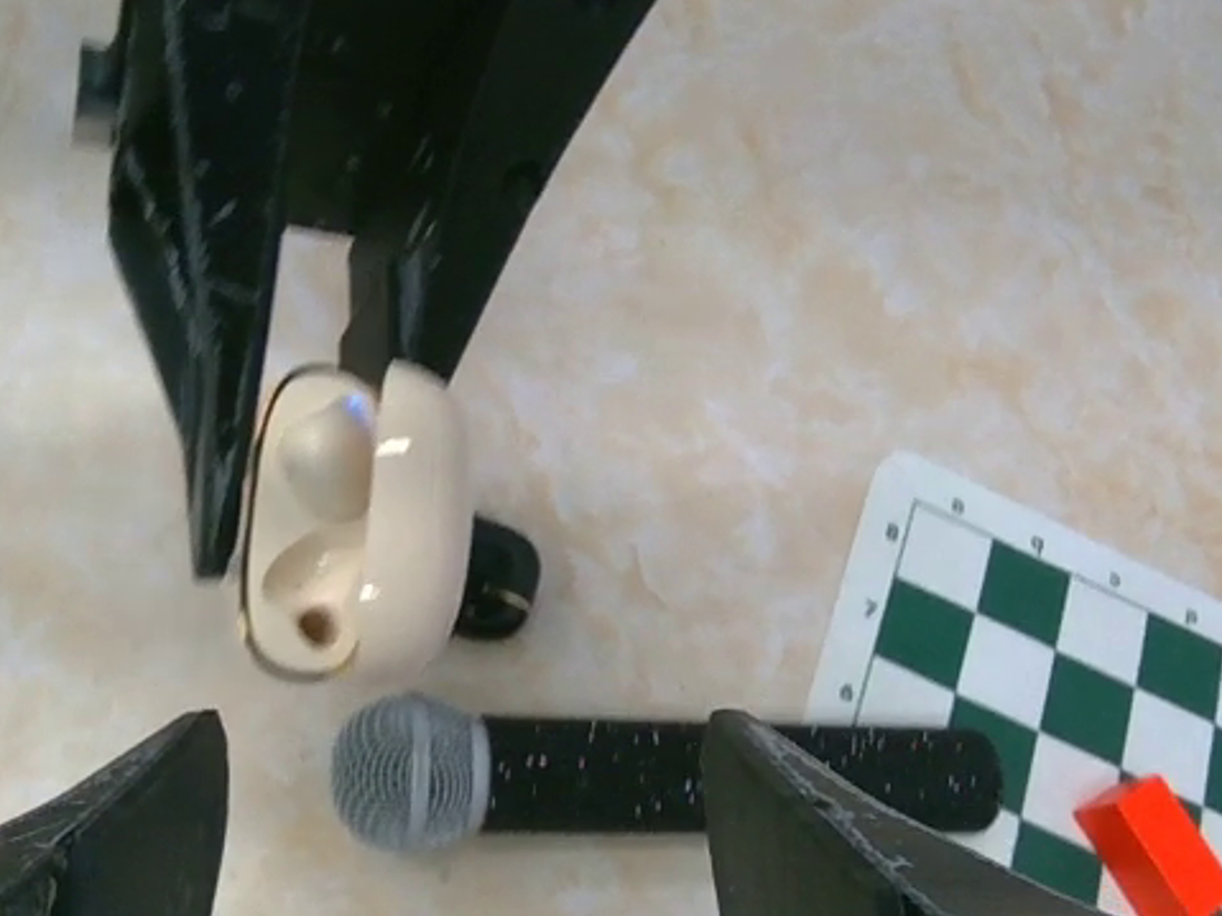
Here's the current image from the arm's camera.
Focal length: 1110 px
vertically in the picture, does the black glittery microphone go down or up to reach the off-white charging case seen at (348, 580)?
up
Is the width of the off-white charging case seen at (348, 580) greater than 8 cm? Reply YES or NO.
NO.
Say right or left: which way should the off-white charging case seen at (348, 580) move to be centred horizontally in this photo?
right
Suppose the black glittery microphone doesn't move. Would the off-white charging case seen at (348, 580) have to travel farther from the camera or closer to the camera to reach it?
farther
